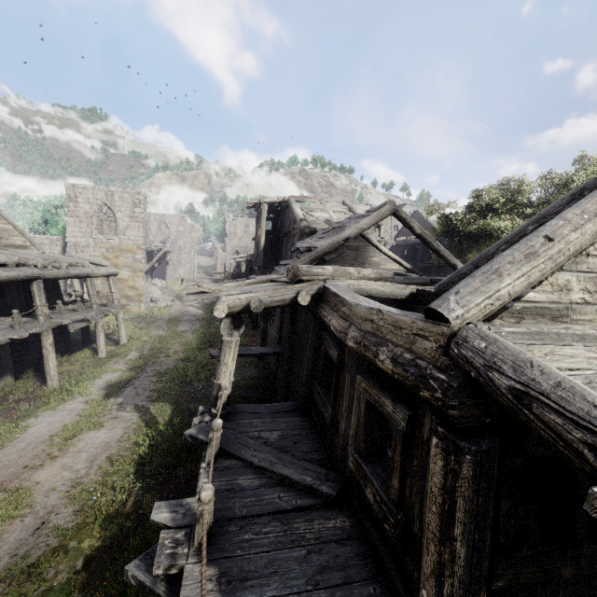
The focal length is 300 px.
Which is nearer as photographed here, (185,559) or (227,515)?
(185,559)

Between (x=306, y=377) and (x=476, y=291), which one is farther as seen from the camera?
(x=306, y=377)

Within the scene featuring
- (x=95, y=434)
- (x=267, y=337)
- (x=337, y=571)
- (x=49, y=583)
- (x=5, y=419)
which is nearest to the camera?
(x=337, y=571)

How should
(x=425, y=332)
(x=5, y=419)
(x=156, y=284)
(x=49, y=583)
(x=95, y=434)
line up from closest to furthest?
(x=425, y=332)
(x=49, y=583)
(x=95, y=434)
(x=5, y=419)
(x=156, y=284)

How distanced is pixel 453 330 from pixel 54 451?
1077 centimetres

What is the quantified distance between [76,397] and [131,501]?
6.68 meters

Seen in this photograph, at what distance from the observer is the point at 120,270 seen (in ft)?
90.4

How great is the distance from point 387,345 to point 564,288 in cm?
197

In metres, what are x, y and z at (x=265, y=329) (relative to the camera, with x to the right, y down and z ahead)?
(-1.87, 1.76, 16.86)

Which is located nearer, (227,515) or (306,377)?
(227,515)

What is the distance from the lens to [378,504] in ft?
11.9

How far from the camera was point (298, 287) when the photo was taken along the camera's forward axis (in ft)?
23.2

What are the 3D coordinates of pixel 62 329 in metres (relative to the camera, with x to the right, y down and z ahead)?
(-13.49, 1.78, 17.03)

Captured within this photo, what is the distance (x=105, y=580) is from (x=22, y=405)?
9.12 meters

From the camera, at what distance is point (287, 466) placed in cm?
512

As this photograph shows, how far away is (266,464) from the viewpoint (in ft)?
17.1

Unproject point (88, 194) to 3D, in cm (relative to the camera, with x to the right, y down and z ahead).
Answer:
(-1842, -911, 2614)

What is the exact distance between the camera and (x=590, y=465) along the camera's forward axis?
165 cm

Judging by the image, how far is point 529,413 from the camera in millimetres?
1989

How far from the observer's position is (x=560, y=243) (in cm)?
295

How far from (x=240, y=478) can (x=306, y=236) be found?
1666 cm

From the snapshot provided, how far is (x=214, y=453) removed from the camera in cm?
484

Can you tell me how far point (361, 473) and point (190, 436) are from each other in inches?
144
